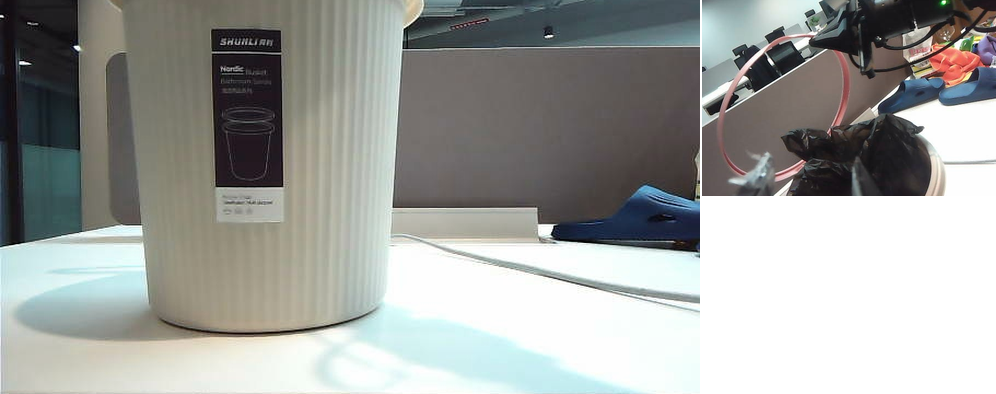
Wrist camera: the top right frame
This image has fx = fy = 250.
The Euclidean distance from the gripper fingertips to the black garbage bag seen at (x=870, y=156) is 0.216m.
